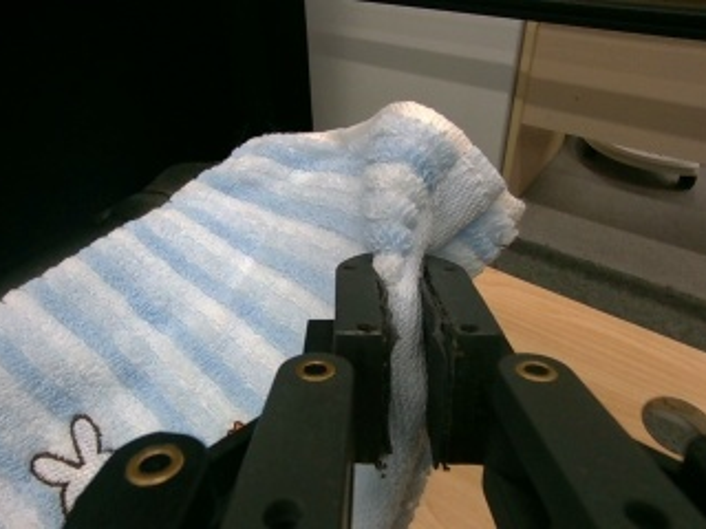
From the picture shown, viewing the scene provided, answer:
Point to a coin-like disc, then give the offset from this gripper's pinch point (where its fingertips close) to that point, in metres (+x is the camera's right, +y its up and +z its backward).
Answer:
(678, 422), offset (0.226, -0.108, -0.230)

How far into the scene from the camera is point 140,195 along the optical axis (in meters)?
1.66

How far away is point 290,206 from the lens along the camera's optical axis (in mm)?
165

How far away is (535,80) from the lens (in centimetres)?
126.6

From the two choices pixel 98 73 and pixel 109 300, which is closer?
pixel 109 300

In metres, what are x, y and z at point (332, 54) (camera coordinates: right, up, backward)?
(-0.064, 0.654, -1.484)

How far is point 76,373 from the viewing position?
0.12 metres

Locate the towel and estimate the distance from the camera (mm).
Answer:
[221,289], 145 mm

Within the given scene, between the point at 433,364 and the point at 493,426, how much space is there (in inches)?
0.56

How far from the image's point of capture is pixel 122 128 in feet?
4.93

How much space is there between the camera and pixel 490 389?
0.08 m

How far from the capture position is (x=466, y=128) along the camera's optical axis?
1.41m

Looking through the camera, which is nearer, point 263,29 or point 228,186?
point 228,186

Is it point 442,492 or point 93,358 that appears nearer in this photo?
point 93,358

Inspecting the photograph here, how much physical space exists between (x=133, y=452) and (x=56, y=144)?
5.223ft

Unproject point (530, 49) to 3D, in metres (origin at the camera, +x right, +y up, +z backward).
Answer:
(0.457, 0.553, -1.225)

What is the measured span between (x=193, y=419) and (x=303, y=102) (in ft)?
5.16

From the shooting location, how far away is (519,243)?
1.44 metres

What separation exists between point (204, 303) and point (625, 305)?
132.6cm
